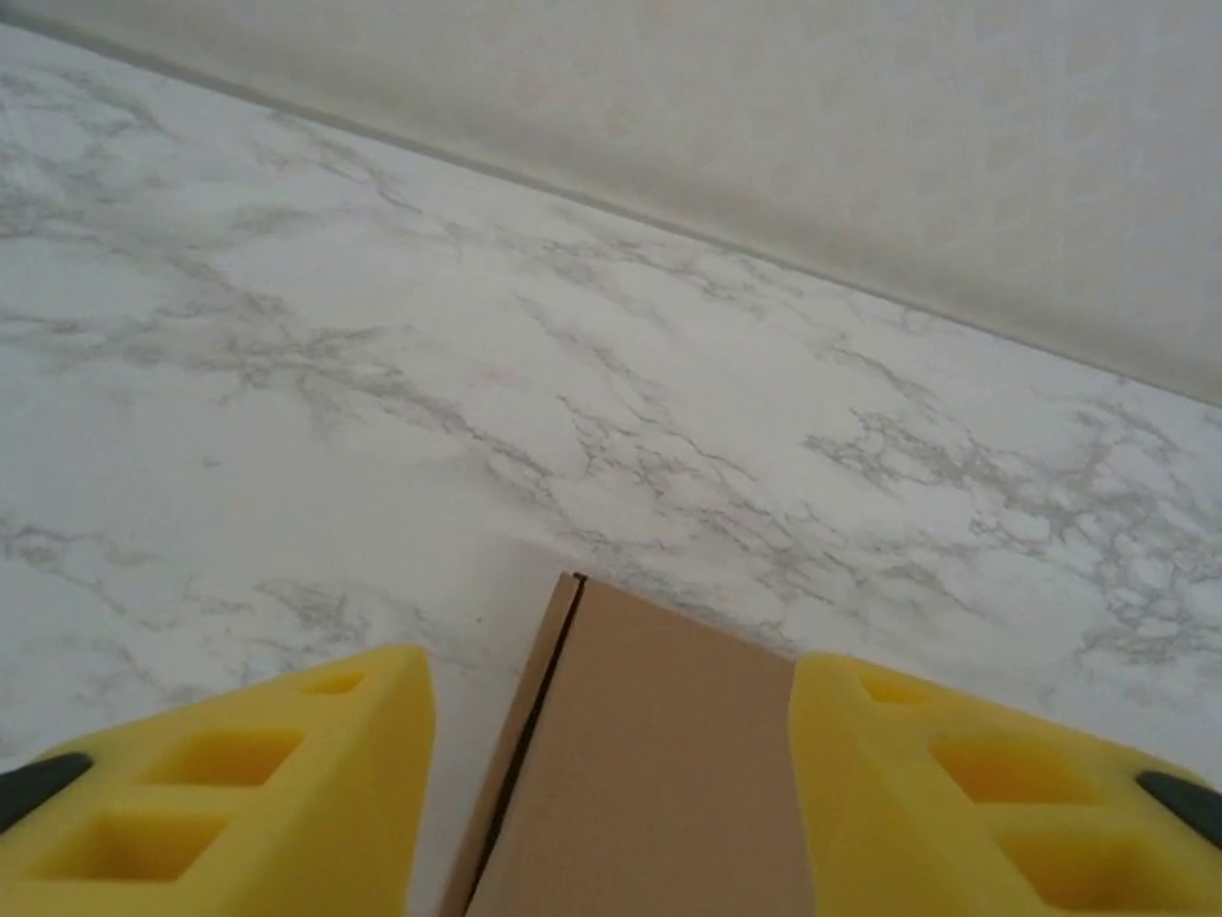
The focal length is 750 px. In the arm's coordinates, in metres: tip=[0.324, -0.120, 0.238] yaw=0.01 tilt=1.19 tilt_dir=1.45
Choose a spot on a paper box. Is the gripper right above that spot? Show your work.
Paper box: pixel (650, 765)
Where the gripper would land: (424, 898)
Offset right in the picture ≈ 0.086 m
Offset up in the picture ≈ 0.054 m
Picture right, in the arm's axes = (cos(yaw), sin(yaw)) = (cos(0.01), sin(0.01)) = (1.000, 0.010)
Picture up, in the arm's axes = (-sin(yaw), cos(yaw)) = (-0.010, 1.000)
Move = offset right × picture right + offset up × picture up = 0.086 × (1.000, 0.010) + 0.054 × (-0.010, 1.000) = (0.085, 0.055) m
Goal = tip + move = (0.324, -0.120) + (0.085, 0.055) = (0.409, -0.065) m
Distance to move = √(0.085² + 0.055²) = 0.101 m
Lined up (within 0.02 m)? 0.101 ≥ 0.02, so no
